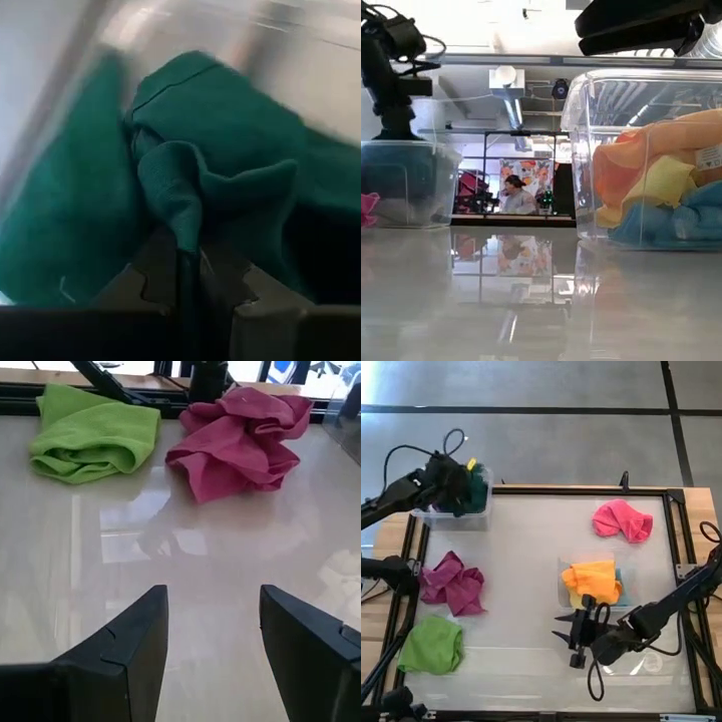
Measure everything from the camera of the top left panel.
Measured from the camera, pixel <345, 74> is 0.26 meters away.
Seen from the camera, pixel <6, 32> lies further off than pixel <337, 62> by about 1.65 meters.
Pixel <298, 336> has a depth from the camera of 0.04 meters.
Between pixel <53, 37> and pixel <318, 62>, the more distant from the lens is pixel <53, 37>.
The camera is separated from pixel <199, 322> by 0.08 meters.
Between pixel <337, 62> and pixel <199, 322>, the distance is 0.24 meters.
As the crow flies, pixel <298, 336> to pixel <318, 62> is 0.27 meters.
